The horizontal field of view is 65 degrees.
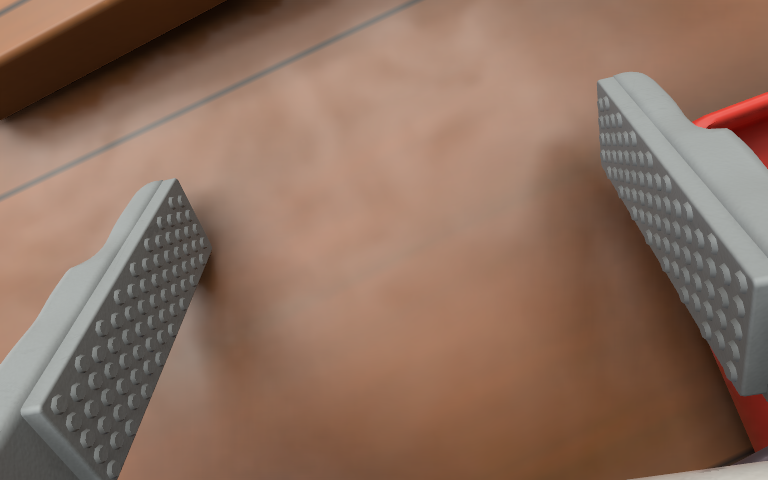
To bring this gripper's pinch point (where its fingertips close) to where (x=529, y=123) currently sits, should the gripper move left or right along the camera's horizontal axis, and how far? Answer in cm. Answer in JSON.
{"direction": "right", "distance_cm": 3.7}

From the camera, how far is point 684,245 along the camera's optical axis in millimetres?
96

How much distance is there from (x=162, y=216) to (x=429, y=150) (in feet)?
0.223

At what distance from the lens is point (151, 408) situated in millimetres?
155

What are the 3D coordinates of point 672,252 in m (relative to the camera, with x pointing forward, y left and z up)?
(0.101, -0.048, -0.002)

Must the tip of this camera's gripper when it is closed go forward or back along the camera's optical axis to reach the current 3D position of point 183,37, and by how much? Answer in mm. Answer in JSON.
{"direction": "forward", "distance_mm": 20}

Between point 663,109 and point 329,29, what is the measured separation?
0.294 feet

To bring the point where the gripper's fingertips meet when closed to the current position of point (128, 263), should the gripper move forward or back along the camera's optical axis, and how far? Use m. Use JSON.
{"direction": "back", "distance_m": 0.027}

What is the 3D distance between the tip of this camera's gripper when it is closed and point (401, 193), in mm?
14

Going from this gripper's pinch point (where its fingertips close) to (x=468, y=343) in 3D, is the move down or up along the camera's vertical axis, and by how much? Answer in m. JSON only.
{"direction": "down", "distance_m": 0.043}

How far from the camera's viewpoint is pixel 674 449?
0.147 m

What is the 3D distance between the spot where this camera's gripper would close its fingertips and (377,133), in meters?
0.018

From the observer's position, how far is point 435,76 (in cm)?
16.0

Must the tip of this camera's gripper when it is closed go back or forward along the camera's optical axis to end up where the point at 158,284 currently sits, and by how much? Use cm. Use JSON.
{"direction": "back", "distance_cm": 1.9}

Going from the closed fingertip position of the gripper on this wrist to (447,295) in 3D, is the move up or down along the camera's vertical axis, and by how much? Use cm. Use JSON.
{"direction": "down", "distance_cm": 3.1}

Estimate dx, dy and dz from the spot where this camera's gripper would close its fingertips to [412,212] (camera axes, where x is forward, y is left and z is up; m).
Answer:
(0.012, -0.007, -0.010)

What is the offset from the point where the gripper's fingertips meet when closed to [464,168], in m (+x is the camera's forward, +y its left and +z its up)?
(0.012, -0.020, 0.002)

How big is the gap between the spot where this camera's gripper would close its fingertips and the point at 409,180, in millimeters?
14

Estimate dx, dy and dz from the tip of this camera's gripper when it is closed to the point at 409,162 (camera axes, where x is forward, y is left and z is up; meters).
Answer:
(0.013, -0.006, 0.003)

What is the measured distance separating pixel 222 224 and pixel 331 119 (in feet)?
0.131
